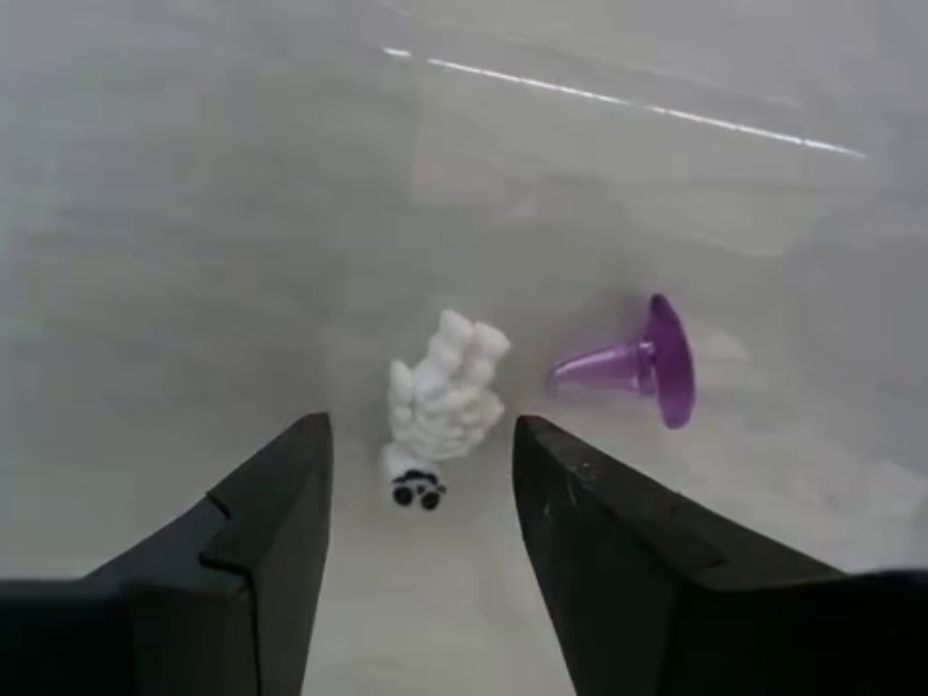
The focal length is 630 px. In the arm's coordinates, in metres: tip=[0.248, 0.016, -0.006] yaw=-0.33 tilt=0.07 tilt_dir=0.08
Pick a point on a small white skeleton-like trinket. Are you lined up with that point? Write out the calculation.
Small white skeleton-like trinket: at (439, 401)
Going straight down, the gripper lands at: (438, 452)
Offset right in the image ≈ -0.002 m
Offset up in the image ≈ 0.014 m
Image right, in the arm's axes = (cos(yaw), sin(yaw)) = (cos(-0.33), sin(-0.33)) = (0.946, -0.324)
Image up, in the arm's axes = (-sin(yaw), cos(yaw)) = (0.324, 0.946)
Move = offset right × image right + offset up × image up = -0.002 × (0.946, -0.324) + 0.014 × (0.324, 0.946) = (0.003, 0.014) m
Target = tip + move = (0.248, 0.016) + (0.003, 0.014) = (0.251, 0.030) m
Distance to move = √(0.003² + 0.014²) = 0.014 m
Lined up (within 0.02 m)? 0.014 < 0.02, so yes
